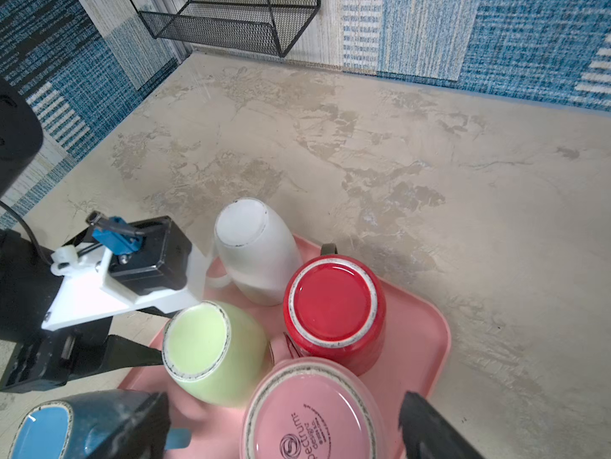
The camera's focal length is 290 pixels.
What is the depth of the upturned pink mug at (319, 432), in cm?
16.4
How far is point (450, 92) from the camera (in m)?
0.42
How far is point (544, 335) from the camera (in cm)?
25.7
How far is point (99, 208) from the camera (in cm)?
48.9
